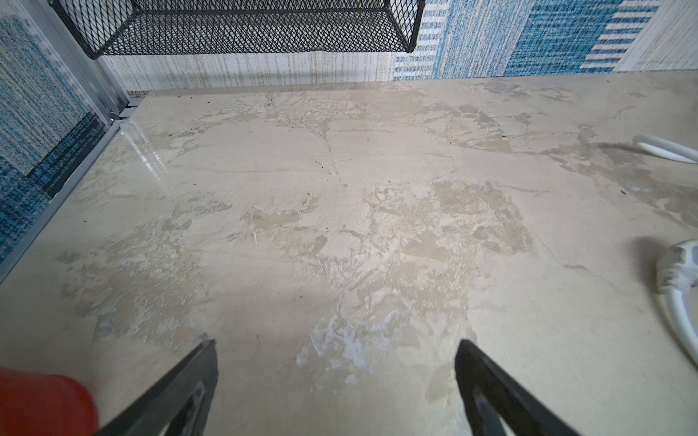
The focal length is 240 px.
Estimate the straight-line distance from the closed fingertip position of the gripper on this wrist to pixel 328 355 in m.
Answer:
0.068

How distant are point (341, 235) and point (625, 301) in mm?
212

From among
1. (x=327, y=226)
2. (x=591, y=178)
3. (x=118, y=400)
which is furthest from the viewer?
(x=591, y=178)

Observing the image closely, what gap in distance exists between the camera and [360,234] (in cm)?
20.8

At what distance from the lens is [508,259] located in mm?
195

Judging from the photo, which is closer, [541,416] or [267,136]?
[541,416]

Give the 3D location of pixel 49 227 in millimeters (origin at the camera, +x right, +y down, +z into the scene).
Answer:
(-250, 13, 211)

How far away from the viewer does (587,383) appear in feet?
0.480

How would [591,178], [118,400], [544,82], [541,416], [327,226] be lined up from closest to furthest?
1. [541,416]
2. [118,400]
3. [327,226]
4. [591,178]
5. [544,82]

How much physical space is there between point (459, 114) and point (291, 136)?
0.221 meters

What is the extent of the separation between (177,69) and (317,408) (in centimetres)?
38.7

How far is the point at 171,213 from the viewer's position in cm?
22.1

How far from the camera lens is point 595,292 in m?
0.180

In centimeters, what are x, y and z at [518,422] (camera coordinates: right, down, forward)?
(4.9, 5.4, 6.6)

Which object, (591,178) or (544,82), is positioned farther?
(544,82)

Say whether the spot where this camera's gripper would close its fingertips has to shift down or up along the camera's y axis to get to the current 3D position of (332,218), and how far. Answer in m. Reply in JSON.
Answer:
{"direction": "up", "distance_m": 0.045}

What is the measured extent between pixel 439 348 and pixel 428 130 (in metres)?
0.233

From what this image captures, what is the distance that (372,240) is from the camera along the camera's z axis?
20.5 centimetres

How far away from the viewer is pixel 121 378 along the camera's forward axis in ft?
0.478

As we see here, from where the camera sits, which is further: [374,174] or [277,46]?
[277,46]

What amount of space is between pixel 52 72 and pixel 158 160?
17.5 cm

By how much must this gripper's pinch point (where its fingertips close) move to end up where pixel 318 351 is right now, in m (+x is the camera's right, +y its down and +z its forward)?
(-0.013, 0.032, 0.060)

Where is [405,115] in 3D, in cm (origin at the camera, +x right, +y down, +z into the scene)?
(8.9, -11.8, 32.0)

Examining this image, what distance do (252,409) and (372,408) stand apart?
0.067 m

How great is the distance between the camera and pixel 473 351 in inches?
3.44

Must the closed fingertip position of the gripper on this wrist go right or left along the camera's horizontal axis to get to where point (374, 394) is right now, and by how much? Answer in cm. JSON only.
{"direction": "right", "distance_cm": 2.1}

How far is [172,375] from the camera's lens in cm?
7.2
